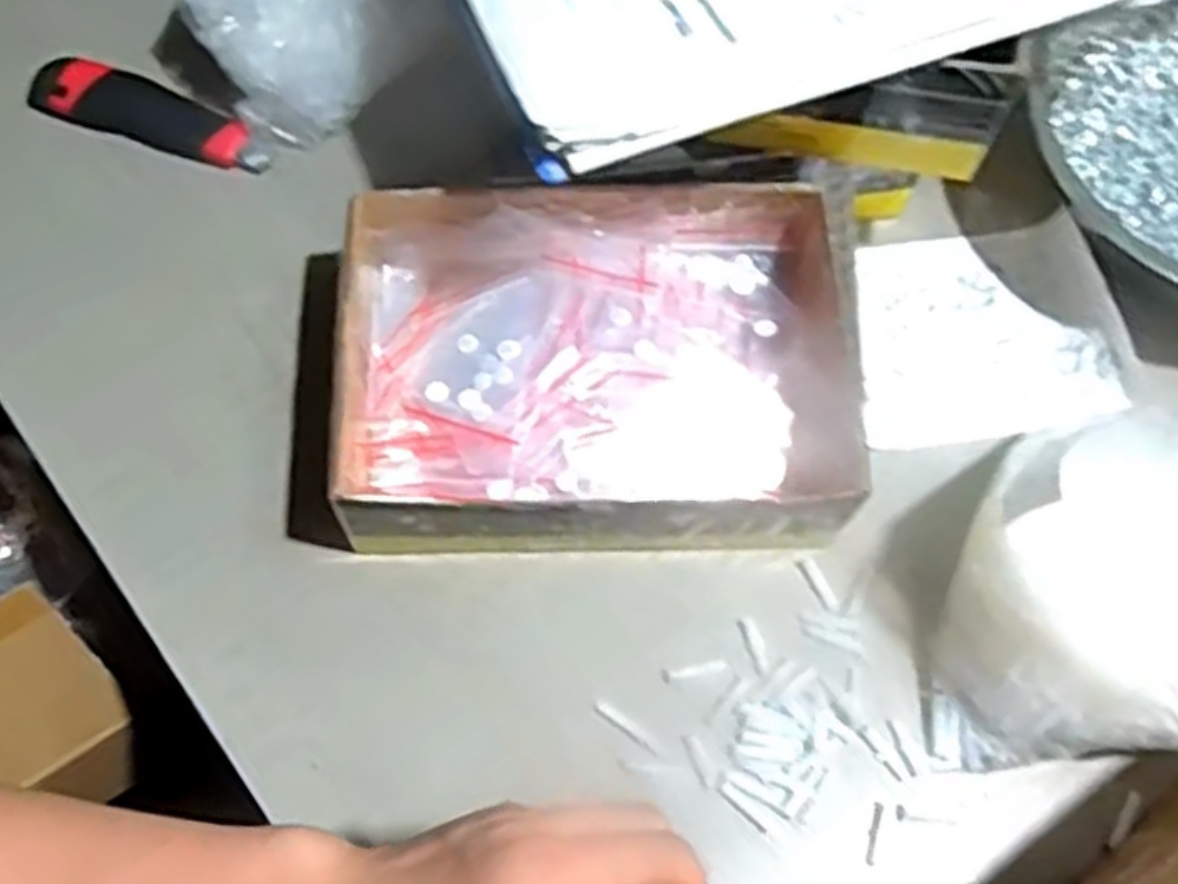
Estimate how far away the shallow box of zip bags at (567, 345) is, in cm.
56.1
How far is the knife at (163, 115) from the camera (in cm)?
65.4
